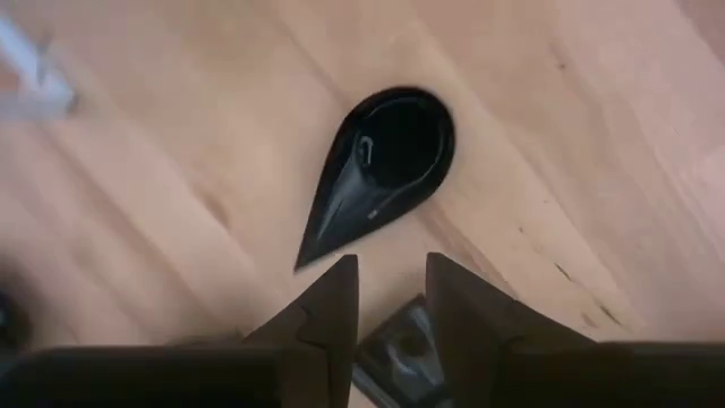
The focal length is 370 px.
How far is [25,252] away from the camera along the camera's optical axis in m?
0.22

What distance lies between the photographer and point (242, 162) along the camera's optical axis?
0.18 m

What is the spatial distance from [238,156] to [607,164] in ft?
0.57

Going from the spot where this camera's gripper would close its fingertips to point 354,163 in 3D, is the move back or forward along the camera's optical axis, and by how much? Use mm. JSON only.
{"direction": "forward", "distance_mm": 55}

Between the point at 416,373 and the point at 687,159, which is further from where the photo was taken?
the point at 416,373

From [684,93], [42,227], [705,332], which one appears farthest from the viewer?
[42,227]

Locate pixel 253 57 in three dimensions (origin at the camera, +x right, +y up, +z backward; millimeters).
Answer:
(-51, 70, -172)

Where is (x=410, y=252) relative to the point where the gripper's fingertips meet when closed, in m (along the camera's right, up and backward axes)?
(0.014, -0.004, -0.074)

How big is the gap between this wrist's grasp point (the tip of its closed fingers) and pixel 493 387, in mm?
49

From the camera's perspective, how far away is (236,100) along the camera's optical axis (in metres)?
0.18

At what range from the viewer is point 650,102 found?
6.04 inches

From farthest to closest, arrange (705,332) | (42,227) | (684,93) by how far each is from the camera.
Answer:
(42,227)
(705,332)
(684,93)

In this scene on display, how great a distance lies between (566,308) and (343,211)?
0.392ft

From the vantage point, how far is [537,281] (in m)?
0.18

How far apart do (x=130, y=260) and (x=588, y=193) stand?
0.793 ft

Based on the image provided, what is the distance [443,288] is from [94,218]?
20.8 centimetres

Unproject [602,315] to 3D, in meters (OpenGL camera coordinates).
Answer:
(0.117, -0.053, -0.177)

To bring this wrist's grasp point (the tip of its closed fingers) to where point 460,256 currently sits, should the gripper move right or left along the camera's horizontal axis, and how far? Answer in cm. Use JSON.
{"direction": "right", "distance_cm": 3.8}

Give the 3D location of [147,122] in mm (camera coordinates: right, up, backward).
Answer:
(-110, 43, -188)

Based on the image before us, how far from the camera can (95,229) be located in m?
0.21

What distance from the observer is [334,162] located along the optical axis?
16.4 centimetres

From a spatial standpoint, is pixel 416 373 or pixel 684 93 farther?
pixel 416 373

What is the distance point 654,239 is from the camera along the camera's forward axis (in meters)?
0.17

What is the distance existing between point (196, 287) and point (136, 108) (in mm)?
100

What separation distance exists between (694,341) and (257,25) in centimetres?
25.5

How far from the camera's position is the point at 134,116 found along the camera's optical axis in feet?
0.62

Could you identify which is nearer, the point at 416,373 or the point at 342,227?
the point at 342,227
